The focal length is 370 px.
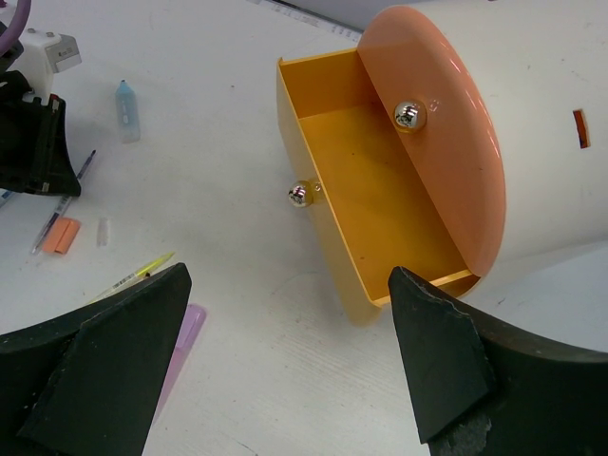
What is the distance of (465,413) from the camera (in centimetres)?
8.3

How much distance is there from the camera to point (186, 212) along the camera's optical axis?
0.445 meters

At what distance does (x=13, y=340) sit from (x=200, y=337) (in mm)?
330

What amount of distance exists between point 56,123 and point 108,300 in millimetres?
350

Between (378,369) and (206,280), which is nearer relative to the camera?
(378,369)

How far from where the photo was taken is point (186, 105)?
0.508 m

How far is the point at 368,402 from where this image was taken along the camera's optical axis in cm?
37.0

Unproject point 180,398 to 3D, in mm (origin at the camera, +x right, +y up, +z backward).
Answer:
(-122, -163, -365)

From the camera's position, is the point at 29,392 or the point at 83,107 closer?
the point at 29,392

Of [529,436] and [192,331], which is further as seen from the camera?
[192,331]

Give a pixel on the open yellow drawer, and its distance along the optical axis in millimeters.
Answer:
[381, 190], 349 millimeters

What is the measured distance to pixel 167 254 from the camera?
424mm

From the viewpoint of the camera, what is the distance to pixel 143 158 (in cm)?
47.3

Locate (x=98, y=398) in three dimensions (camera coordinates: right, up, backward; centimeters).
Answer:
(-4.8, -3.8, -8.6)

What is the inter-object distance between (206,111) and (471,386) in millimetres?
499

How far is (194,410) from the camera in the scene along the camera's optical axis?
0.362 metres

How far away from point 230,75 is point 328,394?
1.442 feet

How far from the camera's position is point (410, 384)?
12.4 cm
